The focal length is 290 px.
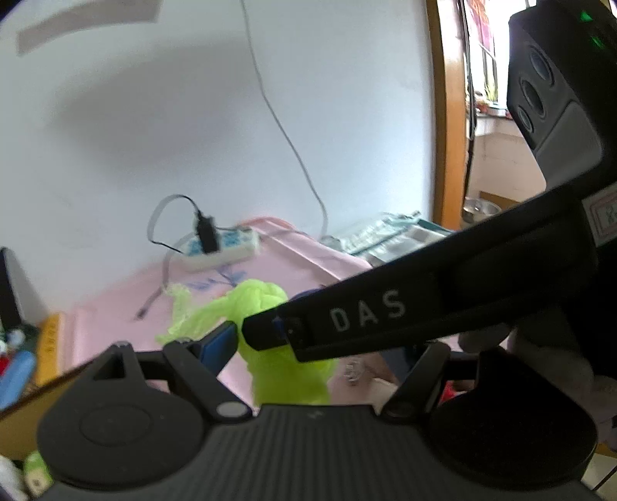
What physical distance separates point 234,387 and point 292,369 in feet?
0.736

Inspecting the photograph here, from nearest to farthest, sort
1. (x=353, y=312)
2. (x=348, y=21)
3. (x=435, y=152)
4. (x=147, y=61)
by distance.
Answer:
(x=353, y=312) → (x=147, y=61) → (x=348, y=21) → (x=435, y=152)

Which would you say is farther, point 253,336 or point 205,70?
point 205,70

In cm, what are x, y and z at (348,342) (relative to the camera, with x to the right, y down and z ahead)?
(0.7, 2.1, 6.7)

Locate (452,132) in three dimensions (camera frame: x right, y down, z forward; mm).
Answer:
(666, -610, 1212)

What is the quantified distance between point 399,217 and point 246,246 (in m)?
0.591

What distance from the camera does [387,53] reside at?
836mm

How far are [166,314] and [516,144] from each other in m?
2.538

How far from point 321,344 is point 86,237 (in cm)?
61.2

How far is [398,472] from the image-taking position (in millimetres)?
40

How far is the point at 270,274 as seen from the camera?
20.43 inches

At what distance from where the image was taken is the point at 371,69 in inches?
32.11

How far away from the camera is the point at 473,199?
73.71 inches

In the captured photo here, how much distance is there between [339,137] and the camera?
83.4cm

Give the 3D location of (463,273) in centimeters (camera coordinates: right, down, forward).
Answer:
(2.6, 0.3, 4.6)

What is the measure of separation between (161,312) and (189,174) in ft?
1.020

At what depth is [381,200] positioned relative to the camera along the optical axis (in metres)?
1.072

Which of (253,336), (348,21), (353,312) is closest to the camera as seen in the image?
(353,312)

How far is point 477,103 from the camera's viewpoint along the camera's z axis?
135.5cm

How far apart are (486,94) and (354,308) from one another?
7.685 ft

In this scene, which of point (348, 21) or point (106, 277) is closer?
point (106, 277)

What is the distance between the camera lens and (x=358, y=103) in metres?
0.833

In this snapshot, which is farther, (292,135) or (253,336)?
(292,135)
